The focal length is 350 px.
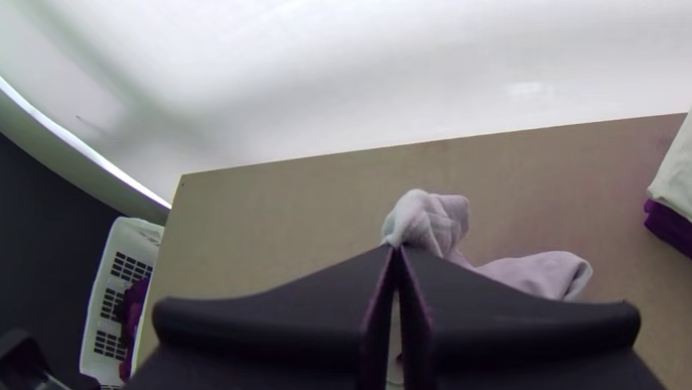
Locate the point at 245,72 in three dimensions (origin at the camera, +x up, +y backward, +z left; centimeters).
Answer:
(17.4, -46.9, 15.2)

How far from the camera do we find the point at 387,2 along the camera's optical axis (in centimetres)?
32.8

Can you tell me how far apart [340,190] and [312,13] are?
244 mm

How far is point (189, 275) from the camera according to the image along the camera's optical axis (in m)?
0.596

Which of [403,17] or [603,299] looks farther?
[403,17]

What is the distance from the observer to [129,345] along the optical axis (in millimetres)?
838

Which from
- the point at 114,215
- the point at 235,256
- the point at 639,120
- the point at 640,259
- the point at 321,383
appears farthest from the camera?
the point at 114,215

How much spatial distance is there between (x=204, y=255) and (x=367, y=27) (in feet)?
1.552

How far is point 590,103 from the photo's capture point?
1.243ft

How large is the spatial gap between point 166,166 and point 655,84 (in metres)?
1.049

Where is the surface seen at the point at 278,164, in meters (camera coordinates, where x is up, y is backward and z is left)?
(0.050, -0.587, 0.117)

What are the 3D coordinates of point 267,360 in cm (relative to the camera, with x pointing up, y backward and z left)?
(-2.2, -4.1, 1.1)

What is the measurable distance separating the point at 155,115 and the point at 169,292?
350 mm

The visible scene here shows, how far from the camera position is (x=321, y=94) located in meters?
0.489

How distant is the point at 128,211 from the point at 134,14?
1.254m

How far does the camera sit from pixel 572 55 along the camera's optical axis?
0.327 meters

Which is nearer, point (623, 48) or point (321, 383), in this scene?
point (321, 383)

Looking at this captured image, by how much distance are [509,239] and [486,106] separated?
0.200m

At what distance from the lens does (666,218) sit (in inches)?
8.72

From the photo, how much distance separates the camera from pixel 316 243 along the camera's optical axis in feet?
1.558

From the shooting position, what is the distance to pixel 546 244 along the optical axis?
319 millimetres

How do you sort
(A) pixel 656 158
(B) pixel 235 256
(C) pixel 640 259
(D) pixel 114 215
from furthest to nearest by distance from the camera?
(D) pixel 114 215, (B) pixel 235 256, (A) pixel 656 158, (C) pixel 640 259
